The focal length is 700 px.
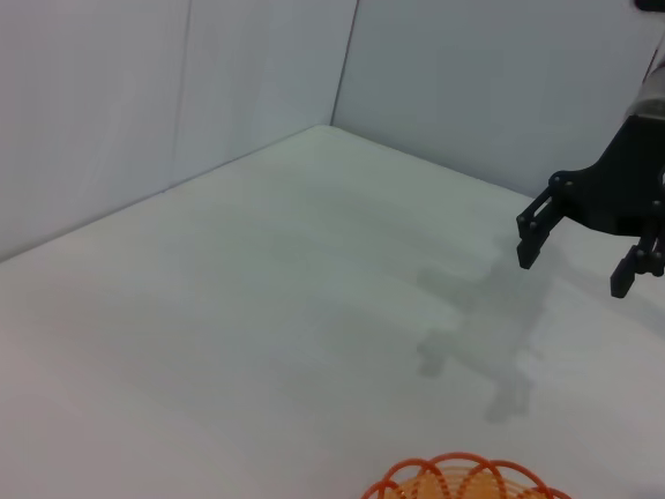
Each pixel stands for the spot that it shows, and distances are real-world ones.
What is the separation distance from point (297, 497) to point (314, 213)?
38.4 centimetres

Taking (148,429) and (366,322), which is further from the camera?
(366,322)

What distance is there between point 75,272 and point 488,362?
1.112 feet

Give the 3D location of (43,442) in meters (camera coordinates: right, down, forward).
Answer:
(-0.165, 0.111, 0.405)

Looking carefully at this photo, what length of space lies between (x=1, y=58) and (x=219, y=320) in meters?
0.23

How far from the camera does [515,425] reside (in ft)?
1.69

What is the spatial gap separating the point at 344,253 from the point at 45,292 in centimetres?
27.3

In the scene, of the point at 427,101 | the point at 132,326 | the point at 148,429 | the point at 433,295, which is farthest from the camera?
the point at 427,101

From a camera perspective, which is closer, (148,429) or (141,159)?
(148,429)

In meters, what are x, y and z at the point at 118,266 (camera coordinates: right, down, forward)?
(-0.175, 0.014, 0.576)

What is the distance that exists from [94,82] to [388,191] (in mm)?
396

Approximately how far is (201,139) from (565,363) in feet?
1.36

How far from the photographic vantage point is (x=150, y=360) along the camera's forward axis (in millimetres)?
485

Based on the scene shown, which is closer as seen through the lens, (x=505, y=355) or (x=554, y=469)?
(x=554, y=469)

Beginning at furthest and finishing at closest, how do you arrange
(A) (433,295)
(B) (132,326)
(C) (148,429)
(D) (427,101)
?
(D) (427,101)
(A) (433,295)
(B) (132,326)
(C) (148,429)

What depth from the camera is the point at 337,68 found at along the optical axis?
3.138 ft

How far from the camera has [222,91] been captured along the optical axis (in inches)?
28.34

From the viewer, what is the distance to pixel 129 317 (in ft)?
1.71

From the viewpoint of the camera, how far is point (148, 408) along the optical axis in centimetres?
44.7

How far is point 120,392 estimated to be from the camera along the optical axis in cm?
45.4

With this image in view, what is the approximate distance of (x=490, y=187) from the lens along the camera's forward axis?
94.4 cm

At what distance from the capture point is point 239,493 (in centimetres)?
40.4

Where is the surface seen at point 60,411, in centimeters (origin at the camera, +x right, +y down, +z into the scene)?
(-16.4, 9.8, 42.8)
